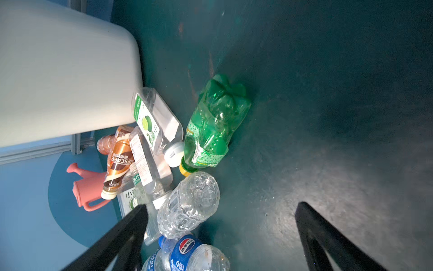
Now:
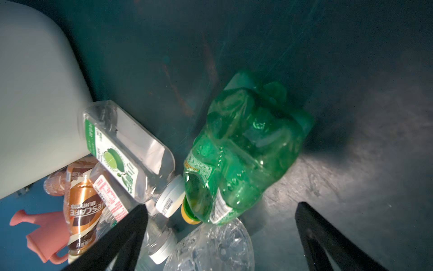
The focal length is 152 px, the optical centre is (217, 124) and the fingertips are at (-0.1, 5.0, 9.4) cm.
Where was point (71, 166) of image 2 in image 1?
[120, 128]
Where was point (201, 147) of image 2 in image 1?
[195, 116]
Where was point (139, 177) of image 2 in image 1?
[159, 135]
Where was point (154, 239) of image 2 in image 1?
[158, 189]
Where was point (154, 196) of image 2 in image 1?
[165, 150]
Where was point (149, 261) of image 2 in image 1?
[152, 206]
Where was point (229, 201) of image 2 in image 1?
[202, 145]
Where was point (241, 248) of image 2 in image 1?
[211, 190]
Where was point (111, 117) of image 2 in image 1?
[152, 98]
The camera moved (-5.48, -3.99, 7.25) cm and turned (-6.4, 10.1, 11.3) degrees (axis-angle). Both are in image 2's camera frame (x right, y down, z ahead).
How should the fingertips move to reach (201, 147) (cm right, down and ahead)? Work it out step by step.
Same point in image 1: (195, 116)
Lens distortion: small
Without the rotation = (195, 116) rotated by (6.4, -10.1, -11.3) degrees = (163, 106)
Parallax in y = 106 - 147 = -41 px
Pixels from centre = 106 - 124 = -18 px
Depth = (focal length * move down - pixels from centre * move ahead) / parallax = (152 * (-3.99) - (-18) * 7.25) / (-41) = (-606.48 - (-130.5)) / (-41) = -475.98 / (-41) = 11.6 cm
Right of the camera ~ -1.2 cm
Down from the camera ~ 1.6 cm
From the fingertips = (right, down, depth) - fingertips = (-1.2, 1.6, 11.6) - (-0.1, 5.0, 9.4) = (-1.1, -3.4, 2.2) cm
If I closed now, would that point be between the fingertips? no
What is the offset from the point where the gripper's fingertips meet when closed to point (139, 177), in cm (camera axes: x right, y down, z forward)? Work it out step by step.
Same point in image 1: (159, 135)
Lens distortion: small
Without the rotation = (159, 135) rotated by (6.4, -10.1, -11.3) degrees = (128, 133)
Parallax in y = 133 - 177 = -44 px
Pixels from centre = 133 - 124 = 9 px
Depth = (focal length * move down - pixels from centre * move ahead) / parallax = (152 * (-3.99) - 9 * 7.25) / (-44) = (-606.48 - 65.25) / (-44) = -671.73 / (-44) = 15.3 cm
Right of the camera ~ -8.0 cm
Down from the camera ~ 4.9 cm
From the fingertips = (right, down, depth) - fingertips = (-8.0, 4.9, 15.3) - (-0.1, 5.0, 9.4) = (-7.9, -0.1, 5.9) cm
If I closed now, would that point be between the fingertips? no
